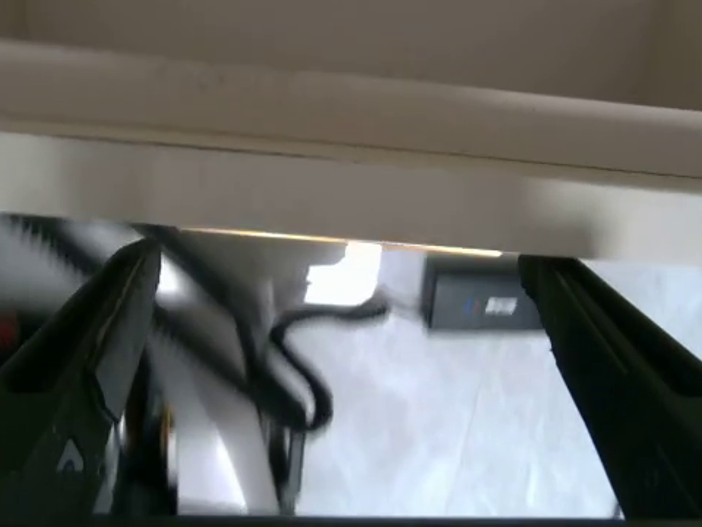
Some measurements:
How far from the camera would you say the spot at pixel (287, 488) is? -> Approx. 54.6 centimeters
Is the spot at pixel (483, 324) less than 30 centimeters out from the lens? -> Nope
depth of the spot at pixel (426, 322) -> Approx. 71.3 centimeters
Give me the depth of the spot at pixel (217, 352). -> Approx. 44.9 centimeters
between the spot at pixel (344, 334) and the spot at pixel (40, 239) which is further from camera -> The spot at pixel (344, 334)
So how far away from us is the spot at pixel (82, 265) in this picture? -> Approx. 39.0 centimeters
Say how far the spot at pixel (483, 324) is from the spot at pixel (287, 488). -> Approx. 35.7 centimeters
